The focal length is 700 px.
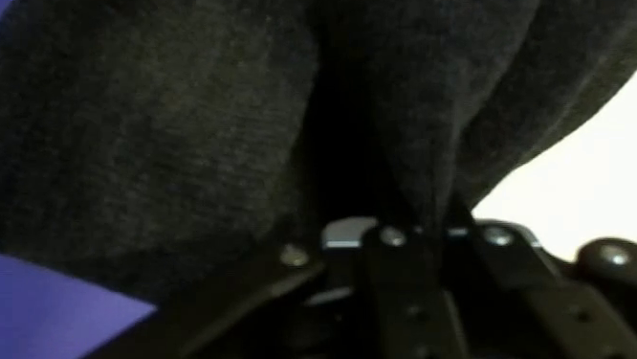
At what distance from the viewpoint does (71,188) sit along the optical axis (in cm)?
13.7

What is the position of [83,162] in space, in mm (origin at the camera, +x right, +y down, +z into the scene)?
(-46, -3, 136)

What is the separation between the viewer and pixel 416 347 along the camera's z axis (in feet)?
0.309

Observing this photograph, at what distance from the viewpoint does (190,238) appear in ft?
0.464

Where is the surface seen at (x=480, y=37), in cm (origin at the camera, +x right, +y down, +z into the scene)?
(3.1, -2.7, 13.5)

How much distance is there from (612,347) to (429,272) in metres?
0.030

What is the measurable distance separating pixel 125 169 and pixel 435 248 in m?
0.062

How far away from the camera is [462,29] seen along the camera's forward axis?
0.134 meters

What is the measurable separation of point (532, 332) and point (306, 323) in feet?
0.121

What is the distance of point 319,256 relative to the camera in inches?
4.86

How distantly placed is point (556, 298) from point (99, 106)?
0.292 feet

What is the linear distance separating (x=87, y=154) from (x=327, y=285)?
0.054 metres

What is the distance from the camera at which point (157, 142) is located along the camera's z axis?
0.453 ft

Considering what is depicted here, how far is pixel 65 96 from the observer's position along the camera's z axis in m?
0.134

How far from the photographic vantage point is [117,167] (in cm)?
13.7

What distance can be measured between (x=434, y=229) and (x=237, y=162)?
0.041 m

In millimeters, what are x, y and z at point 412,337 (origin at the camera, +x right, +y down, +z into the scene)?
(12, 21, 96)

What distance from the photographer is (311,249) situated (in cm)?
12.5
